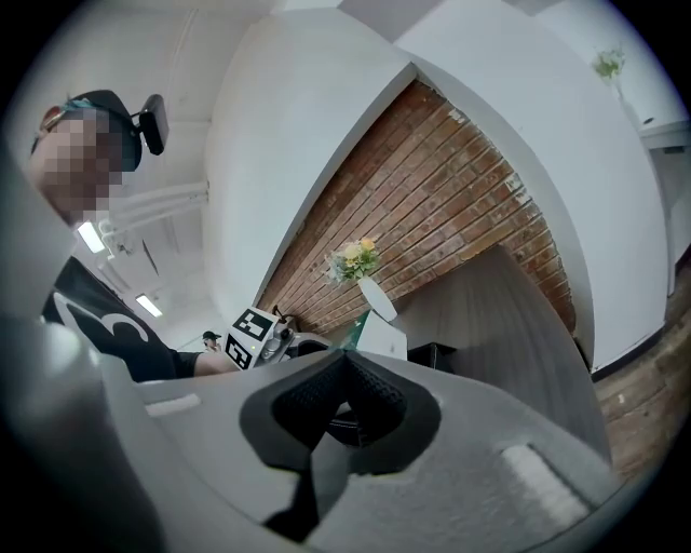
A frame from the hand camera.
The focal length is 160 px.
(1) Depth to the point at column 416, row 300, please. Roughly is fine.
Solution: 24 inches
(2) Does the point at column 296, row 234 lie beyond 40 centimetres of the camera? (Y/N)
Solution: Y
